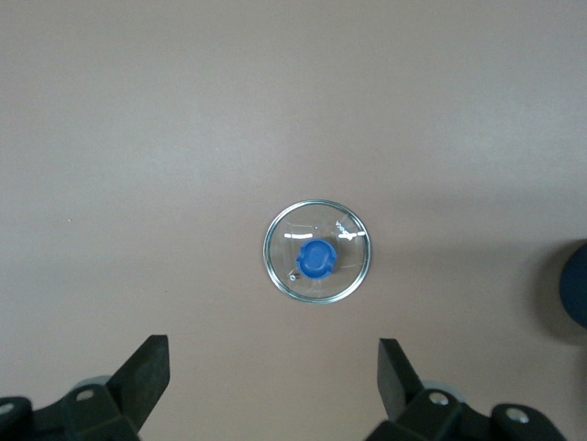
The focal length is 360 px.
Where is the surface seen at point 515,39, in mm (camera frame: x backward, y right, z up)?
(-521, 324, 273)

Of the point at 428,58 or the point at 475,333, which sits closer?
the point at 428,58

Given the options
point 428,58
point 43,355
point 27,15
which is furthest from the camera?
point 43,355

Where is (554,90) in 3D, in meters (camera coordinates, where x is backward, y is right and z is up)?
(-0.526, 0.385, 0.200)

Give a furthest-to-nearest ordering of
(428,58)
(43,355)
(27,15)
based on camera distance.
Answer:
(43,355) > (27,15) > (428,58)

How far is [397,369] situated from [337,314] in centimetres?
48.1

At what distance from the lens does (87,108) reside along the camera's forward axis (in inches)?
22.83

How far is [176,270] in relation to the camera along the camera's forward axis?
60.4 centimetres

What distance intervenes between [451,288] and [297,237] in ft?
0.865

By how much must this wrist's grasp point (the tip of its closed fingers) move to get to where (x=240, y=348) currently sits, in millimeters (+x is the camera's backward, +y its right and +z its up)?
(-449, -86, -152)

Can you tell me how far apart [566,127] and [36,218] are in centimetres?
87.3

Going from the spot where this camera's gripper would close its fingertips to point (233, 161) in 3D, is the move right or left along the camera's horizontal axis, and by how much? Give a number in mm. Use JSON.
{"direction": "left", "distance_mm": 91}

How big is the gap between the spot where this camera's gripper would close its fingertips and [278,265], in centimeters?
42.6

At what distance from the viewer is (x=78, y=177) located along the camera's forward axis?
0.596 metres

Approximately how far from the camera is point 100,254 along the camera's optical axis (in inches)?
24.03

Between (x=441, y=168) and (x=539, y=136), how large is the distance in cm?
15.2

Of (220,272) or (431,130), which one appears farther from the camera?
(220,272)

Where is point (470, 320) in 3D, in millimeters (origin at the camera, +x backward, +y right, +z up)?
(-579, 286, -157)

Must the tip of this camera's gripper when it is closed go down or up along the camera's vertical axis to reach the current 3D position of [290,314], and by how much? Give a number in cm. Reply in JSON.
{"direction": "down", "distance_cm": 9.0}

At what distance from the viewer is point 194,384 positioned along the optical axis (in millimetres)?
628

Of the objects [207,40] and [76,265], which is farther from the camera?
[76,265]

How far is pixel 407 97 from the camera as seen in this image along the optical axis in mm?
543

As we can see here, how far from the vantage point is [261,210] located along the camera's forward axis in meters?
0.581

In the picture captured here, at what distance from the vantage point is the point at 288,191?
1.883 feet

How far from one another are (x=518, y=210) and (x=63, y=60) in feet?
2.515

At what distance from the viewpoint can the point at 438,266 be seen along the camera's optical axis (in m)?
0.572

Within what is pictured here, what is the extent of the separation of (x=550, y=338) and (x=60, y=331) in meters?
0.842
